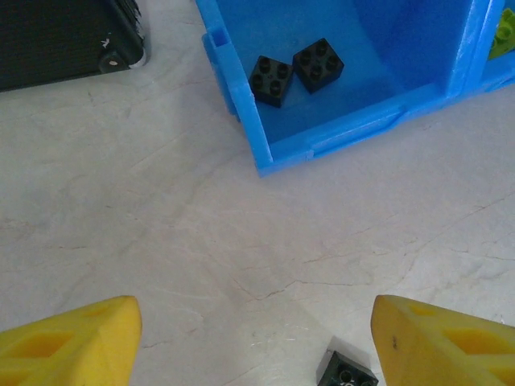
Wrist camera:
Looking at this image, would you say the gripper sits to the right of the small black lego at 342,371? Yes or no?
no

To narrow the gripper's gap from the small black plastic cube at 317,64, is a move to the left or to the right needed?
right

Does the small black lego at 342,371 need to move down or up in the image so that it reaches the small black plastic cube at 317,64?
up

